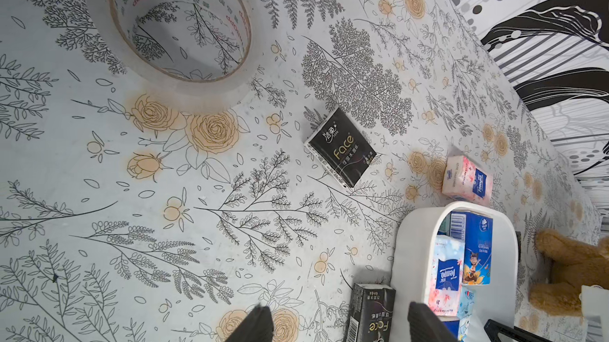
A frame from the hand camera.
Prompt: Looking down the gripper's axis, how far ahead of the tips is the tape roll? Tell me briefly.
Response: Around 0.156m forward.

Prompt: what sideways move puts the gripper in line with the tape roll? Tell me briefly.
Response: About 0.125m to the left.

